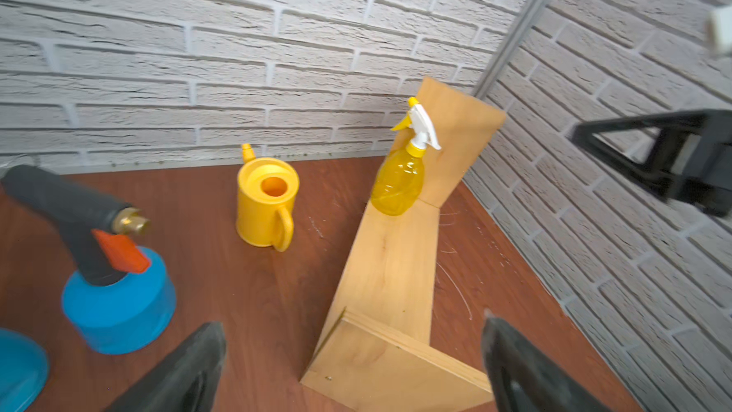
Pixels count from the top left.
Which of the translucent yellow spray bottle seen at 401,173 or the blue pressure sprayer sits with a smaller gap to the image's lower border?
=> the blue pressure sprayer
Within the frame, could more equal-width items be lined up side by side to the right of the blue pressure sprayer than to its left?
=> yes
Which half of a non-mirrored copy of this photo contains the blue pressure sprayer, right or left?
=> left
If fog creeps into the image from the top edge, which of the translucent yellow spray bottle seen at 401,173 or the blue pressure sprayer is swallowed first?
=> the translucent yellow spray bottle
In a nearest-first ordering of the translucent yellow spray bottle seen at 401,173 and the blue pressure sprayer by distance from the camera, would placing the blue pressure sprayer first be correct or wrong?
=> correct
